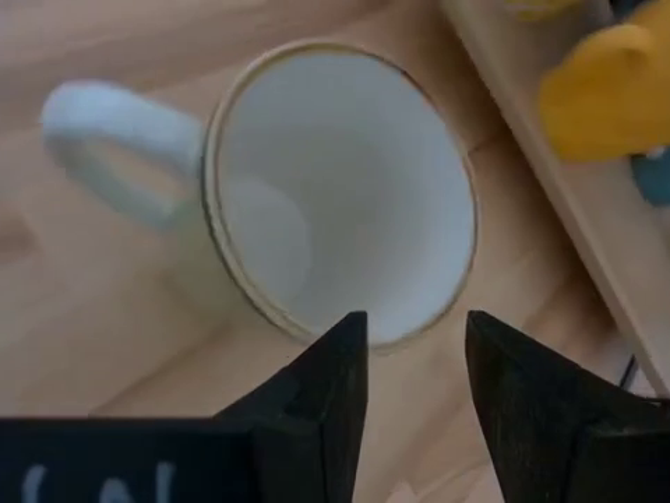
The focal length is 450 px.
**What's the left-right and up-down distance between where the gripper is pointing and the yellow mug near column 646, row 90 (centimetres)?**
14 cm right, 6 cm up

**distance gripper fingertips→the handle near column 94, row 112 (centimetres)?**
10 cm

**Is the yellow mug near column 646, row 90 still farther away than 8.8 cm along the line the tool tip is pointing? (Y/N)**
Y

